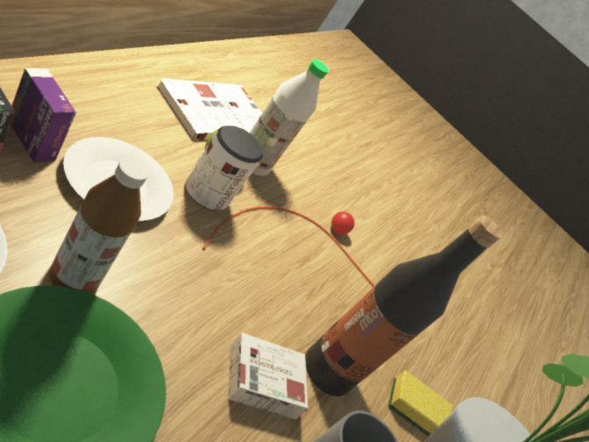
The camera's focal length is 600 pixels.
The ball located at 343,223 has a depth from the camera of 99.7 centimeters.
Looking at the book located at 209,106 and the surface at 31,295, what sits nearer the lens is the surface at 31,295.
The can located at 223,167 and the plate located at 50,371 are 35.9 centimeters apart.
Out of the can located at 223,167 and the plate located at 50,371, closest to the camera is the plate.
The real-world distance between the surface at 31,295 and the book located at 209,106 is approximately 52.6 centimeters.
